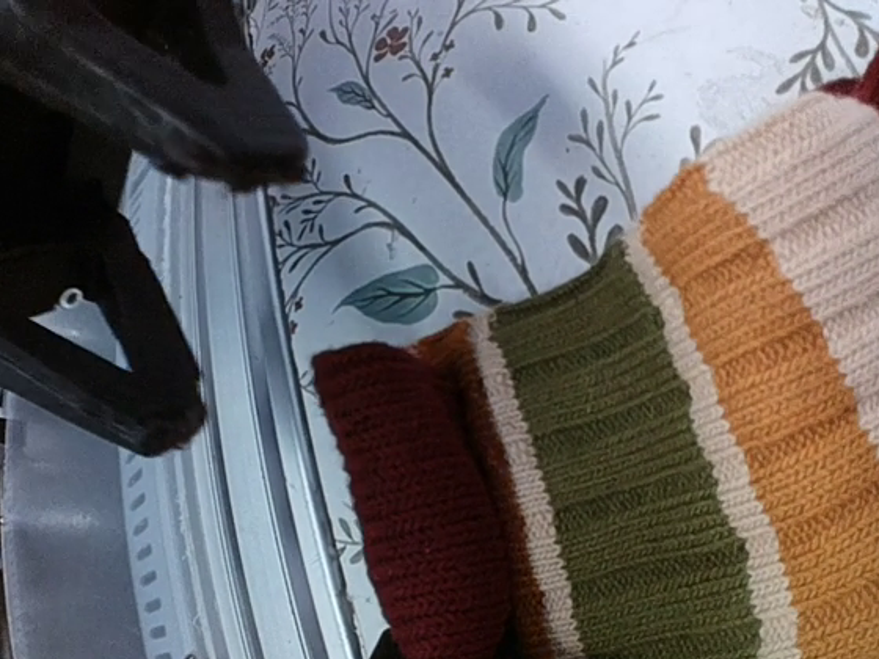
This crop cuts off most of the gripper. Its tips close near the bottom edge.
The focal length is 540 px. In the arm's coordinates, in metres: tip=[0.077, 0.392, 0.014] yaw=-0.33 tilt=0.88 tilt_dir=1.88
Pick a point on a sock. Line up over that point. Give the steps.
Sock: at (696, 430)
Going straight down, the gripper lands at: (473, 636)
Offset right in the picture ≈ 0.049 m
Offset up in the picture ≈ 0.037 m
Picture right, in the arm's axes = (cos(yaw), sin(yaw)) = (cos(-0.33), sin(-0.33)) = (0.946, -0.324)
Picture up, in the arm's axes = (-sin(yaw), cos(yaw)) = (0.324, 0.946)
Move = offset right · picture right + offset up · picture up = 0.049 · (0.946, -0.324) + 0.037 · (0.324, 0.946) = (0.058, 0.019) m
New position = tip + move = (0.077, 0.392) + (0.058, 0.019) = (0.135, 0.411) m
Length of the move = √(0.058² + 0.019²) = 0.061 m
Lined up already (within 0.02 m)? 0.061 ≥ 0.02, so no
